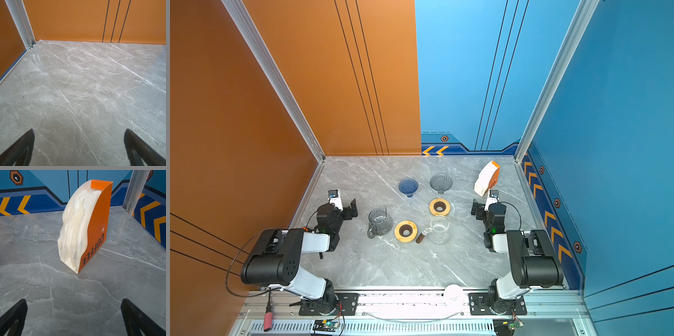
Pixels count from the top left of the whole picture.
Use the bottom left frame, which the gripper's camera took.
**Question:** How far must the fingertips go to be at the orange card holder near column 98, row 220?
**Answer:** 0.144 m.

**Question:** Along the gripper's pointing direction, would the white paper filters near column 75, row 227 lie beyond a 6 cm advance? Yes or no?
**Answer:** yes

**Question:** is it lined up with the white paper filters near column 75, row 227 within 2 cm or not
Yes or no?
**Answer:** no

